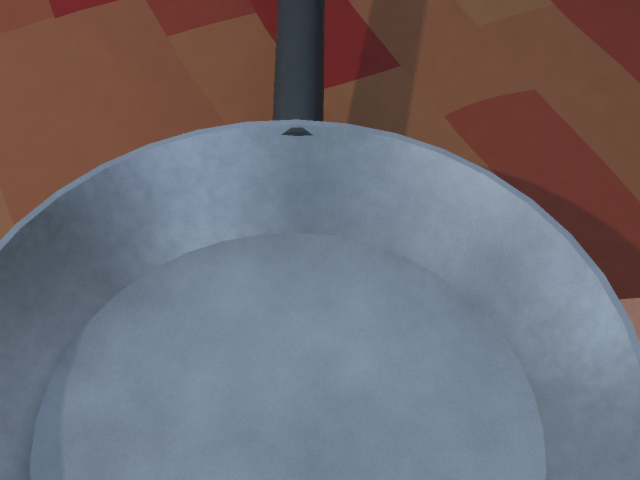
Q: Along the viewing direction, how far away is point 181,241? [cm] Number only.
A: 37.5
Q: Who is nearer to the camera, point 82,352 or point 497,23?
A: point 82,352
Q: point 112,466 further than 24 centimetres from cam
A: yes
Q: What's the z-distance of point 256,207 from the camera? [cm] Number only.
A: 38.1
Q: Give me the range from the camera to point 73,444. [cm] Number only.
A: 32.1
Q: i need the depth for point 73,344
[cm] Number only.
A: 34.8
